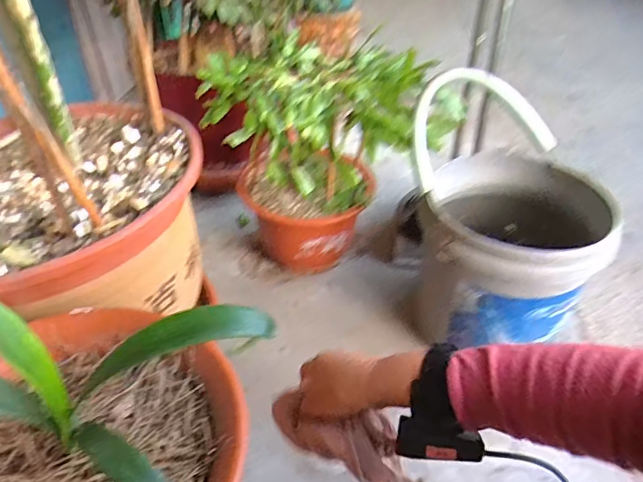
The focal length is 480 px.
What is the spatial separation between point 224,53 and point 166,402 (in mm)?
972

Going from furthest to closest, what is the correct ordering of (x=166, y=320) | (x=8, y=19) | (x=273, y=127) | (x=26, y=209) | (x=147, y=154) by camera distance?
(x=273, y=127) → (x=147, y=154) → (x=26, y=209) → (x=8, y=19) → (x=166, y=320)

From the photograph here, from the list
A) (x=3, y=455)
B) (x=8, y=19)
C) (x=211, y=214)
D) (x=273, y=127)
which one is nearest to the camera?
(x=3, y=455)

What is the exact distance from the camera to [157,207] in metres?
0.516

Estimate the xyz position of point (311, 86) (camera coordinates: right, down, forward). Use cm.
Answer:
(-1.7, -24.1, 75.4)

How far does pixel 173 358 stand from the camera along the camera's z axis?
44.4 cm

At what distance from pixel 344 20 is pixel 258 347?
1051 mm

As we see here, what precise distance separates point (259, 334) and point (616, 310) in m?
0.862

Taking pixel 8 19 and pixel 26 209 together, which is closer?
pixel 8 19

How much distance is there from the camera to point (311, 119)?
708mm

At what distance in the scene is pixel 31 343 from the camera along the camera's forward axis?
0.327 meters

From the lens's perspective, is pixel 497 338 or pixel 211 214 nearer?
pixel 497 338

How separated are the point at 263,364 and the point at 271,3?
651mm

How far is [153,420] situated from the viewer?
400 mm

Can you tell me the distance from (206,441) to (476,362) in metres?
0.219

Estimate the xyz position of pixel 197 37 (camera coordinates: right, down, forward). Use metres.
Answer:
(-0.288, -0.472, 1.112)

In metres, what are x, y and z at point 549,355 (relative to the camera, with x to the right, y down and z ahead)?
(0.163, 0.082, 0.350)

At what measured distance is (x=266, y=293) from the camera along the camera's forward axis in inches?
37.29

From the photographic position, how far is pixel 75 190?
0.443m

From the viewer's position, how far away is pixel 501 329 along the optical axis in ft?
2.318

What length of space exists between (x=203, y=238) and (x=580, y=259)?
70.4 centimetres

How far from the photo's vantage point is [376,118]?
694 mm

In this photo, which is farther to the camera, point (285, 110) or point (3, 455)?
point (285, 110)
